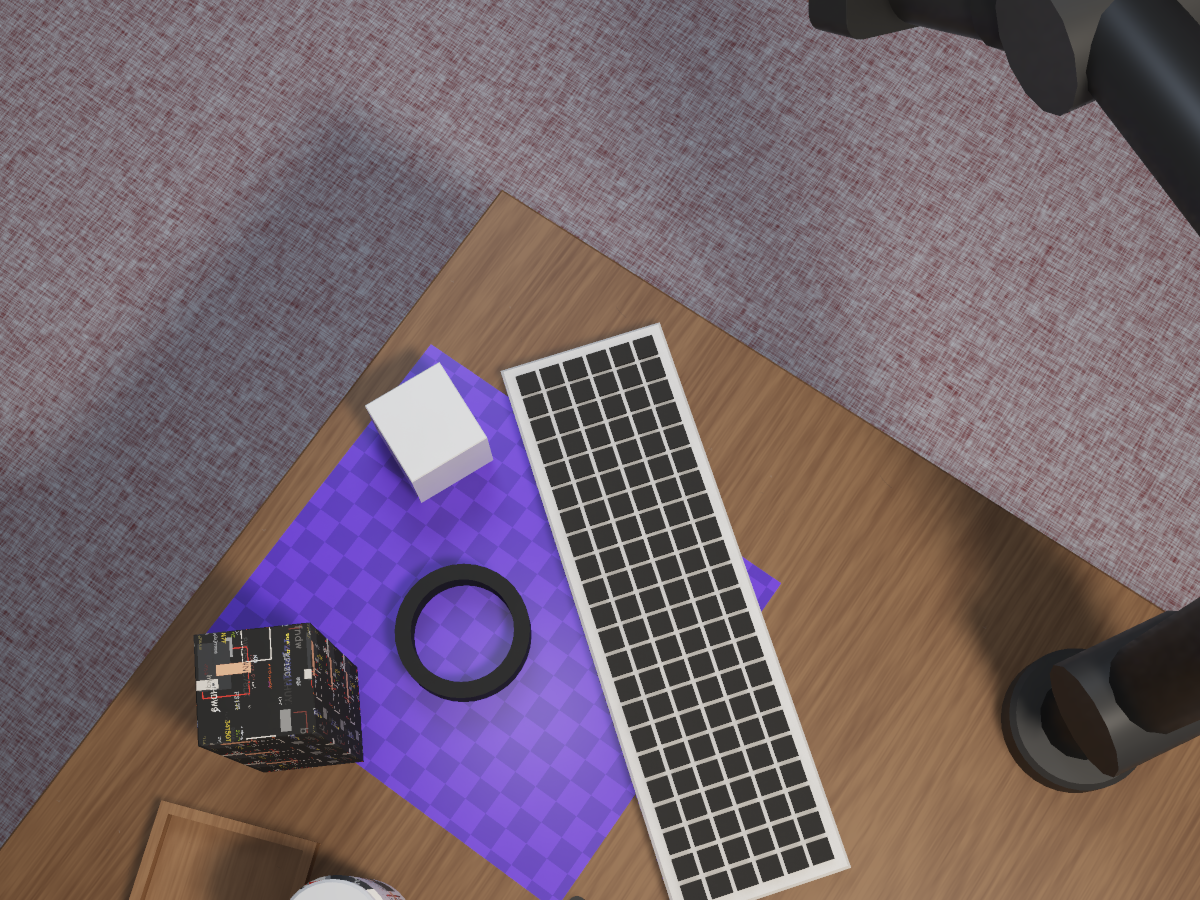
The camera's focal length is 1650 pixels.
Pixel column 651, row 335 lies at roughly 1.28 m from the camera.
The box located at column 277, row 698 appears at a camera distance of 1.03 m.
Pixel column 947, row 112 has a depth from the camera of 2.03 m.
